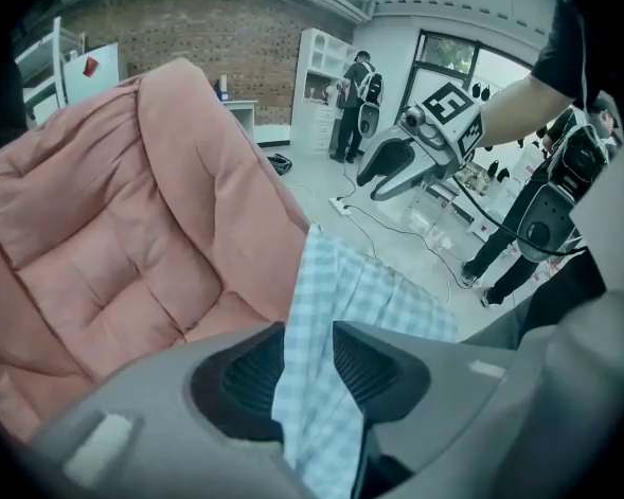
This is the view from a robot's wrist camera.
For this image, determine the depth of the spot at x=449, y=234. Roughly is fine. Use a full sentence. -> The spot at x=449, y=234 lies at roughly 1447 millimeters from the camera.
For this image, determine the depth of the spot at x=215, y=106. Roughly is fine. Use a full sentence. -> The spot at x=215, y=106 lies at roughly 187 millimeters from the camera.
For this image, determine the depth of the spot at x=175, y=196. Roughly is fine. Use a full sentence. -> The spot at x=175, y=196 lies at roughly 216 millimeters from the camera.
For this image, determine the depth of the spot at x=406, y=326. Roughly is fine. Use a full sentence. -> The spot at x=406, y=326 lies at roughly 147 millimeters from the camera.
